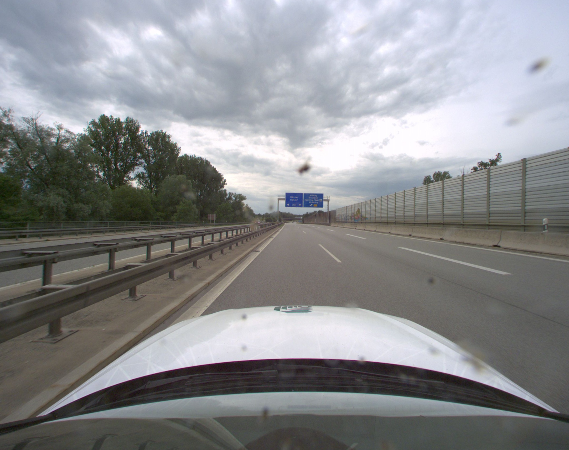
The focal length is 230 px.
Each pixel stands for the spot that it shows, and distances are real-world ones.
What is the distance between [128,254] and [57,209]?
38.5 meters

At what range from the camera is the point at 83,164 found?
41839 mm

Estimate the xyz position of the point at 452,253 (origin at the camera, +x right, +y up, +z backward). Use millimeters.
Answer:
(7322, -1218, -9917)

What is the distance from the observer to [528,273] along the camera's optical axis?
6.24 meters

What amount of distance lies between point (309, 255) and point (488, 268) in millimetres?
5921

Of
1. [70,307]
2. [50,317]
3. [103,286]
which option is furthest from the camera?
[103,286]

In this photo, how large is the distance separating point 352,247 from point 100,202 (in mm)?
46322

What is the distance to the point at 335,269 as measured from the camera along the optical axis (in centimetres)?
725

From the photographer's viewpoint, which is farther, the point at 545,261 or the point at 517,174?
the point at 517,174

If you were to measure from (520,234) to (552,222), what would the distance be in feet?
4.81

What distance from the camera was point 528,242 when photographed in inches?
379

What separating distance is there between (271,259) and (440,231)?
12852 mm

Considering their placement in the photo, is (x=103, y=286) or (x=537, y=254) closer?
(x=103, y=286)

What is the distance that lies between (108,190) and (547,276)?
5580 cm

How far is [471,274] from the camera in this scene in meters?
6.26

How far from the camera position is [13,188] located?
26.6 metres

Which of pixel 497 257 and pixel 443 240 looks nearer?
pixel 497 257

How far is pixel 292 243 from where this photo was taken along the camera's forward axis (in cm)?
1496

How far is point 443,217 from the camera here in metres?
17.1

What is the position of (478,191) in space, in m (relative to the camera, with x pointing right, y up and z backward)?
(11.95, 2.03, -13.93)

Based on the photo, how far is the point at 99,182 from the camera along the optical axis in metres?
44.7

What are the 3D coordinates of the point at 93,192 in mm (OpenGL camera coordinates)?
(-35076, 6018, -43316)

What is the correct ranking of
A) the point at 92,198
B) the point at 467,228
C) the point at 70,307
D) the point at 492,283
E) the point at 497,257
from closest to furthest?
the point at 70,307, the point at 492,283, the point at 497,257, the point at 467,228, the point at 92,198
